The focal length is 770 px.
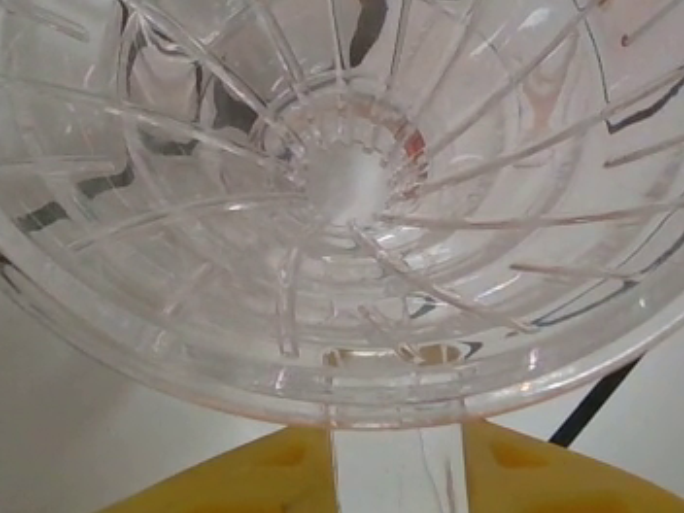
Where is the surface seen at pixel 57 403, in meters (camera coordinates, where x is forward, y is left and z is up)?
(0.142, 0.051, -0.026)

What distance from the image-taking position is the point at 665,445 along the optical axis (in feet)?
0.561

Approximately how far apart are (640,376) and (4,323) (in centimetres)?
13.4

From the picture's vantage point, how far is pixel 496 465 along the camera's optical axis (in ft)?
0.262

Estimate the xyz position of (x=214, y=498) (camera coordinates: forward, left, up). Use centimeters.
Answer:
(7.5, 1.2, -2.2)

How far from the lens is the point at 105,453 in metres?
0.141

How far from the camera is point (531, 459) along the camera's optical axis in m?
0.081

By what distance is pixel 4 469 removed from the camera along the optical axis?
137mm

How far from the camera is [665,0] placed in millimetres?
99

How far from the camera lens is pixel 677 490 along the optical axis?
16.8cm

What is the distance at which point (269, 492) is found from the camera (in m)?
0.076

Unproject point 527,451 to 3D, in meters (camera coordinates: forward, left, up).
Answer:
(0.082, -0.019, -0.020)

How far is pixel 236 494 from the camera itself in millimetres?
76
